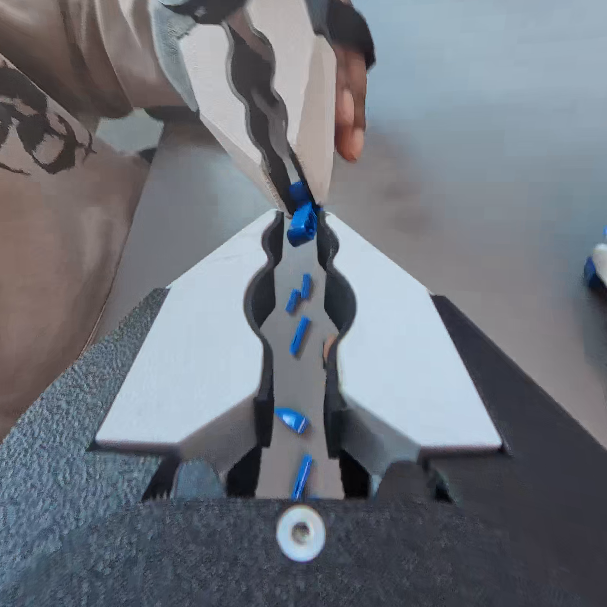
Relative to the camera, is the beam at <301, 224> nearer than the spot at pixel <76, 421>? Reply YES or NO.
NO.
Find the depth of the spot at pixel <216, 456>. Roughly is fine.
7 cm.
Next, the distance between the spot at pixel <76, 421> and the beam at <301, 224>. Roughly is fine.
10 cm.
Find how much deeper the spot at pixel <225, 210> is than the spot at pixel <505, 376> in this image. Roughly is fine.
24 cm.
